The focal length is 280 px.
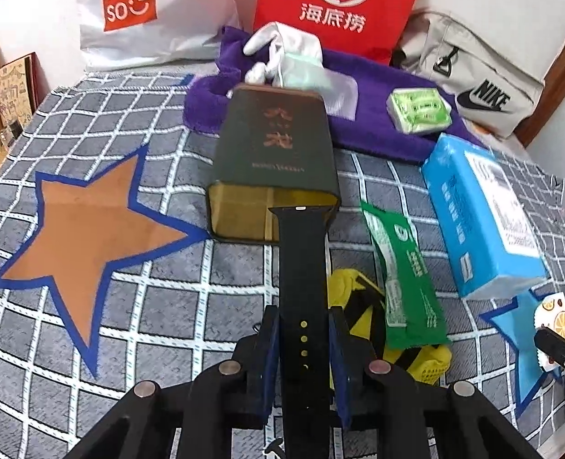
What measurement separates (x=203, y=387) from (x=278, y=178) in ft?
0.380

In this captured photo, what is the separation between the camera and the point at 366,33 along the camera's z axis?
13.31 inches

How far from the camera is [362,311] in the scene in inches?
6.46

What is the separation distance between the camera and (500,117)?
0.393m

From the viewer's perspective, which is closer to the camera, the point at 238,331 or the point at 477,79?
the point at 238,331

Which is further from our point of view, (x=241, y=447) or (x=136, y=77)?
(x=136, y=77)

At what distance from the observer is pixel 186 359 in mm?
147

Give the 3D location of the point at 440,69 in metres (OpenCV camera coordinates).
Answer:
(0.261, -0.279, 0.362)

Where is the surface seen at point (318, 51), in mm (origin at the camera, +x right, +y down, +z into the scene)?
(44, -245, 323)

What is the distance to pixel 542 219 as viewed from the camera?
0.299 metres

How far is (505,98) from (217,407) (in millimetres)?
608

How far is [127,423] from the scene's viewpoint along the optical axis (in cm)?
5.3

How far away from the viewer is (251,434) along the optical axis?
129mm

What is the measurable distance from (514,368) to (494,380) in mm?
34

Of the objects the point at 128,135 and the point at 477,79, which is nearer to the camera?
the point at 128,135

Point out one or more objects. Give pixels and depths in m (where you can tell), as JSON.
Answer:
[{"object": "big blue tissue pack", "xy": [483, 219], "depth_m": 0.183}, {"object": "purple towel", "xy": [371, 110], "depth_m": 0.332}, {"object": "yellow mesh pouch", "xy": [416, 355]}, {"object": "green wipes packet", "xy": [402, 278], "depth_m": 0.177}, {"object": "white bag", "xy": [147, 1]}, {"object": "black watch strap", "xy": [300, 273], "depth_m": 0.117}]

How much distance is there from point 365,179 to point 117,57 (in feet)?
1.281

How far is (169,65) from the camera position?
1.088ft
